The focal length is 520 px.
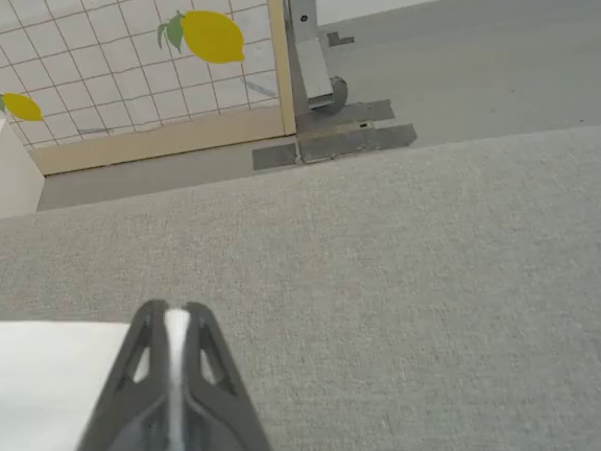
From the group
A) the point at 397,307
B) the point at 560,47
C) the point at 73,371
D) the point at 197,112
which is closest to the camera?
the point at 73,371

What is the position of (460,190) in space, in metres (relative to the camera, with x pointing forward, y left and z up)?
(0.325, -0.087, 0.018)

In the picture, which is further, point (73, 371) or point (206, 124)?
point (206, 124)

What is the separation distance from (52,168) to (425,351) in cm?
83.4

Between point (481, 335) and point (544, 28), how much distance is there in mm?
903

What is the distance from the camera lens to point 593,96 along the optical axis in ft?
2.949

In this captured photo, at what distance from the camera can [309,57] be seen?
0.889 m

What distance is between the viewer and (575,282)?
27.8cm

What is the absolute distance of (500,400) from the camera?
0.237 m

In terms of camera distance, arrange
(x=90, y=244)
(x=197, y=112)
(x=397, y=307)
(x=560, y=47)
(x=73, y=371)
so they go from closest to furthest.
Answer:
(x=73, y=371)
(x=397, y=307)
(x=90, y=244)
(x=197, y=112)
(x=560, y=47)

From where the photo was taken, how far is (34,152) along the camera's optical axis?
2.808 feet

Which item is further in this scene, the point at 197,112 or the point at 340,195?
the point at 197,112

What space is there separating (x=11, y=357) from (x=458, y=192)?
0.265 metres

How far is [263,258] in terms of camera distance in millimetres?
295

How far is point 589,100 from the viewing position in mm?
894

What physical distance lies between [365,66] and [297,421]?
0.863 m

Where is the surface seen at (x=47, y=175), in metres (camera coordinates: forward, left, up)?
(0.911, 0.474, 0.100)

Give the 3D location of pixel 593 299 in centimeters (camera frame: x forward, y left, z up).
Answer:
(27.1, -12.9, -3.5)

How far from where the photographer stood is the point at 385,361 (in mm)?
248

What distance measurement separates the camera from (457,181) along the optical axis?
13.02 inches

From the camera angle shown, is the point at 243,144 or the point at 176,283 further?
the point at 243,144

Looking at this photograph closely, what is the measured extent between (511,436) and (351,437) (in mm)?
62

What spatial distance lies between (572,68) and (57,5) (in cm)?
78.6
